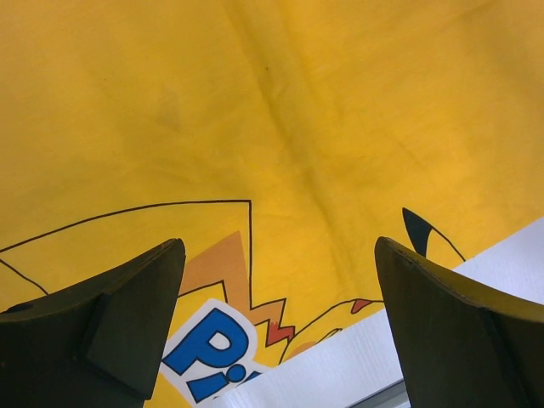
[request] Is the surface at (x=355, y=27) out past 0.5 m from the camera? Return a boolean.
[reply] false
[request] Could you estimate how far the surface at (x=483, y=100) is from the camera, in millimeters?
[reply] roughly 260 mm
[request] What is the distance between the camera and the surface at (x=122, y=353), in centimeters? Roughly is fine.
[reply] roughly 9 cm
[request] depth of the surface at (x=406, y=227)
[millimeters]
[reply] roughly 280 mm
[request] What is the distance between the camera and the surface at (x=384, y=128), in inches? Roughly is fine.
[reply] roughly 10 in
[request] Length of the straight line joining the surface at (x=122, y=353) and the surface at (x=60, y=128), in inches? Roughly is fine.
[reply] roughly 7 in
